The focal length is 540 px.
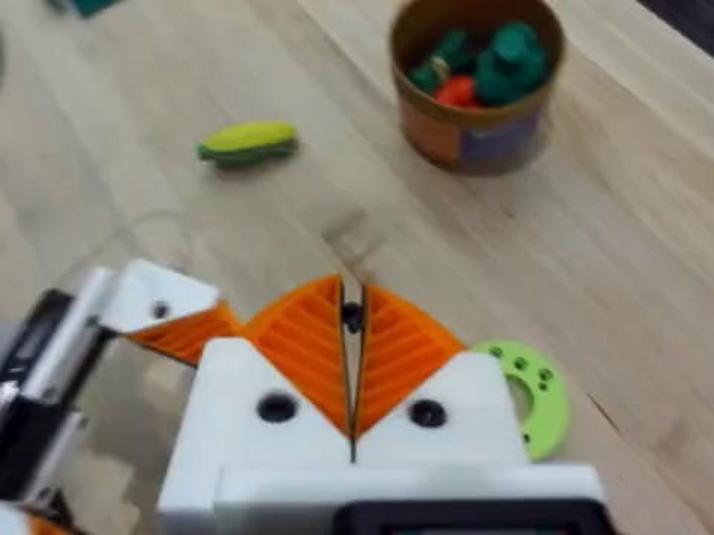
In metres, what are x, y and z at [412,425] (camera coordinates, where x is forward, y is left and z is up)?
(0.127, -0.013, -0.037)

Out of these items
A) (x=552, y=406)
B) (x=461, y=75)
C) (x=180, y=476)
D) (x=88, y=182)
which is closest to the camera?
(x=180, y=476)

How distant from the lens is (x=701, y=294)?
0.447m

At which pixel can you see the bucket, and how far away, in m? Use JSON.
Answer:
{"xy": [475, 82], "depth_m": 0.449}

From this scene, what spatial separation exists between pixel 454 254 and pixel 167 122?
319mm

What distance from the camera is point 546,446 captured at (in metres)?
0.391

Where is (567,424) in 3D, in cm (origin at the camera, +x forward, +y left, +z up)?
(41.6, -15.8, -11.8)

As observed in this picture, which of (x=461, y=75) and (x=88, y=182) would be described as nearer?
(x=461, y=75)

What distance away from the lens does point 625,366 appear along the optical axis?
16.91 inches

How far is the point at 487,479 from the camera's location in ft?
0.365

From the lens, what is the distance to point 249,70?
56.6 centimetres

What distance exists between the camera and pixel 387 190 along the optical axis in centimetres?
50.1

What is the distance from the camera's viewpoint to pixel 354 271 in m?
0.473

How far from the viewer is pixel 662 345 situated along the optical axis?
434 mm

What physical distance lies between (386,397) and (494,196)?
0.382m

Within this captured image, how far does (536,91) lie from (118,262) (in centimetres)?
39.1

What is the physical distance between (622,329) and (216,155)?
0.380 metres

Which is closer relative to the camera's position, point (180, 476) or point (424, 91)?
point (180, 476)

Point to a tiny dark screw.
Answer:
(351,315)
